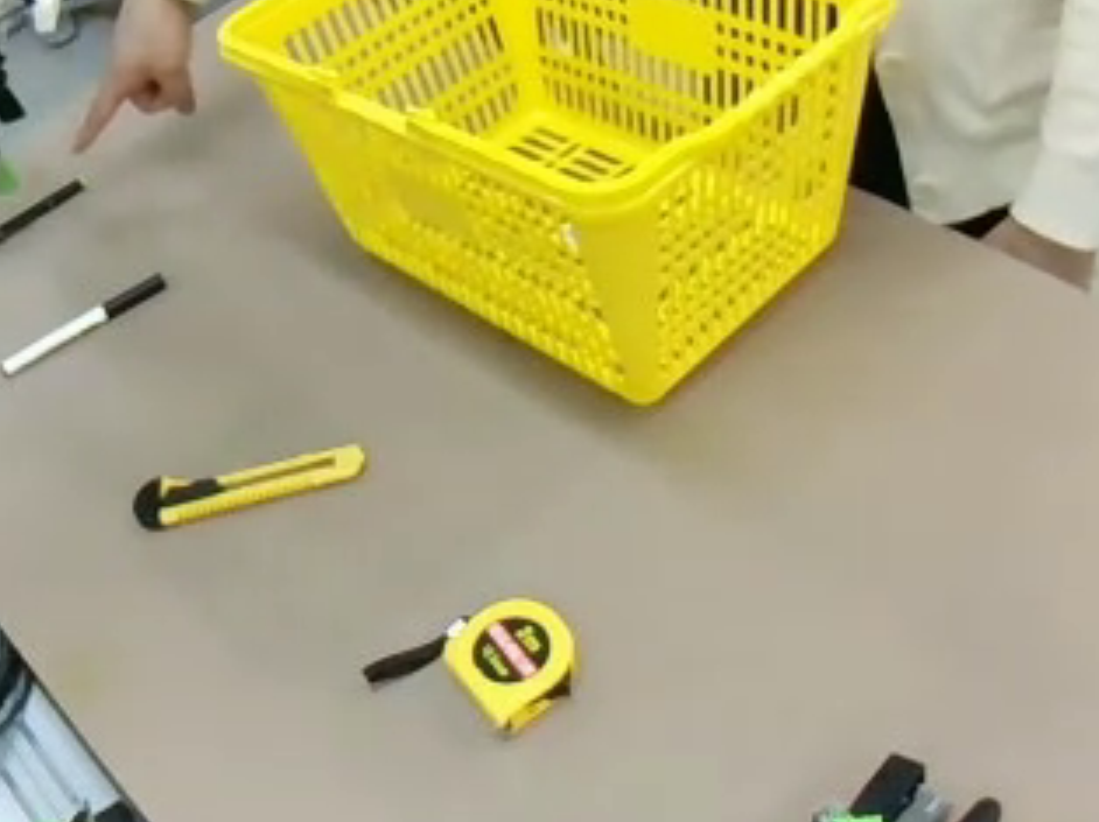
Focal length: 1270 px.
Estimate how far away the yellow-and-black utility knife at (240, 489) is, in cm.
78.2
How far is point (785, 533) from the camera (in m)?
0.644
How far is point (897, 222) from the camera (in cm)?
77.6
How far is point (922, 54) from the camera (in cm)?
77.9
